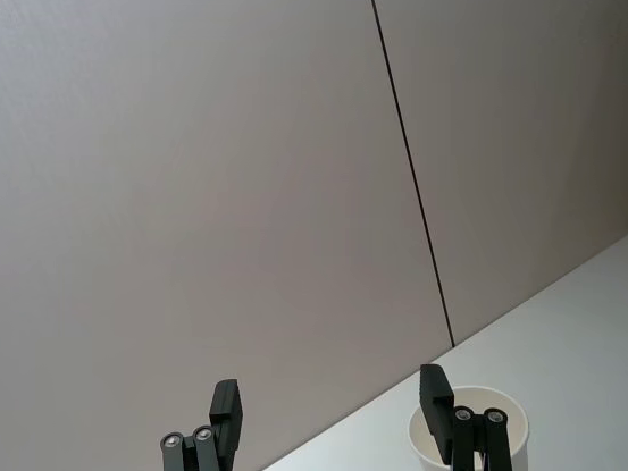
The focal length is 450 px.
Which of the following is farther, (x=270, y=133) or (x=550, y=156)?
(x=550, y=156)

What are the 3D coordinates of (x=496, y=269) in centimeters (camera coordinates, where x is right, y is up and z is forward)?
(25.7, -4.8, 62.8)

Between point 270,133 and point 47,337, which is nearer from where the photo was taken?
point 47,337

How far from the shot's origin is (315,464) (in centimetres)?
47.8

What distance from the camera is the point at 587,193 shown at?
2.269 ft

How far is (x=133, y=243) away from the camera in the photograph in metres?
0.41

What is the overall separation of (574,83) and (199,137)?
542mm

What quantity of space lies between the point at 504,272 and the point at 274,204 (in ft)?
1.20

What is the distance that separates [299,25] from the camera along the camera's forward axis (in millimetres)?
454

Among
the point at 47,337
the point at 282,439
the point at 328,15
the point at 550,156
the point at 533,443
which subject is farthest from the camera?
the point at 550,156

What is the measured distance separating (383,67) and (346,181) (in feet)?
0.44

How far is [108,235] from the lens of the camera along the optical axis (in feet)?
1.31

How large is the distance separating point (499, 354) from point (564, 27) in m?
0.45

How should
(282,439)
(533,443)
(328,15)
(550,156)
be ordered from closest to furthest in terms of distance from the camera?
(533,443)
(328,15)
(282,439)
(550,156)

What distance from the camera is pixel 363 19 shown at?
48.5 cm

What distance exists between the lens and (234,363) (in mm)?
473

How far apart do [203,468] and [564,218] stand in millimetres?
683

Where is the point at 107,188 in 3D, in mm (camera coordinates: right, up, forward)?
(-184, 41, 395)

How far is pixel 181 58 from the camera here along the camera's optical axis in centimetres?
40.9

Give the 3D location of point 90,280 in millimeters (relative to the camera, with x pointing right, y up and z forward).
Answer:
(-201, -41, 399)

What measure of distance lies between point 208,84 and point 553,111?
0.49m

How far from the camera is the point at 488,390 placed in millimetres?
343

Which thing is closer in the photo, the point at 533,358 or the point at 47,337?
the point at 47,337
